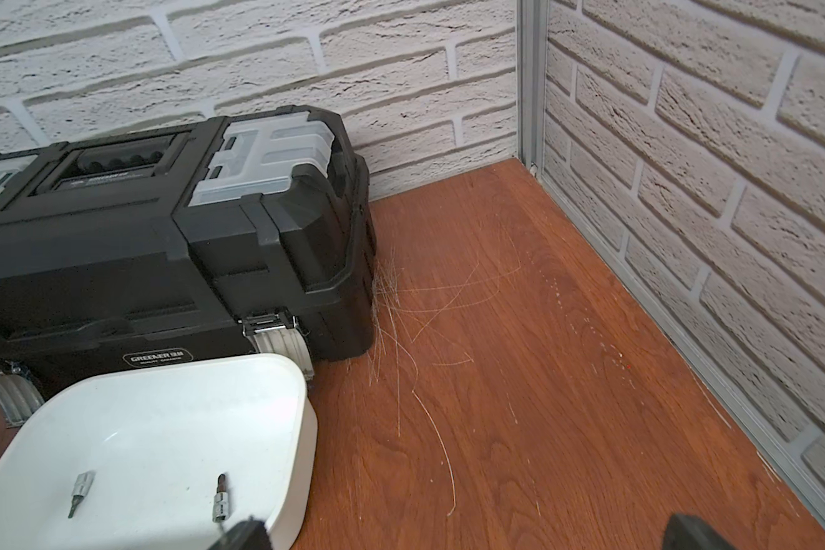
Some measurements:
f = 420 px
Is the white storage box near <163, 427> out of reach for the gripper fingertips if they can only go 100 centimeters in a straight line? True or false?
False
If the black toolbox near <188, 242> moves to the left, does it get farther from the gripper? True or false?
True
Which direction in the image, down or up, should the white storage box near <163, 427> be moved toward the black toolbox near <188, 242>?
Up
